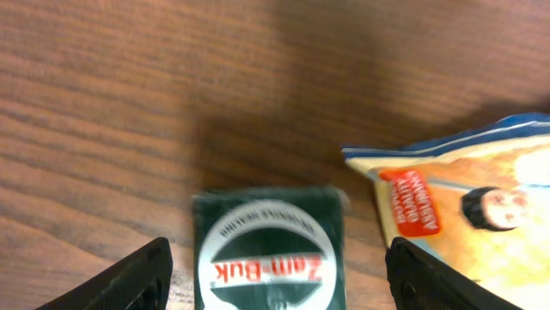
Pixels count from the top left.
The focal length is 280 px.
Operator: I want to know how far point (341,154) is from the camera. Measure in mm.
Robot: 147 millimeters.
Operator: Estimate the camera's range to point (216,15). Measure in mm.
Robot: 147 millimeters.
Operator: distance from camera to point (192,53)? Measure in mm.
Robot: 144 millimeters.
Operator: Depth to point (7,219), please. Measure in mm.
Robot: 132 millimeters.
